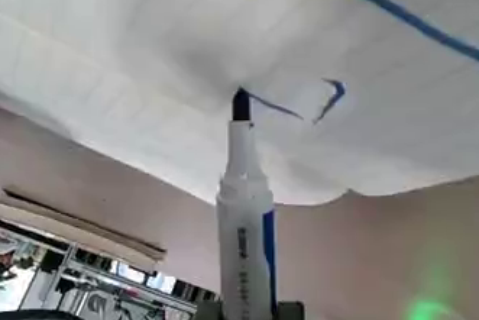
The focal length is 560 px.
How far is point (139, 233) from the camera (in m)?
0.65
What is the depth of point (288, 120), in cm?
15.6
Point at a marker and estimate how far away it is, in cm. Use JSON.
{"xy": [246, 199], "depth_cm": 13.2}
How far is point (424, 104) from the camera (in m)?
0.12
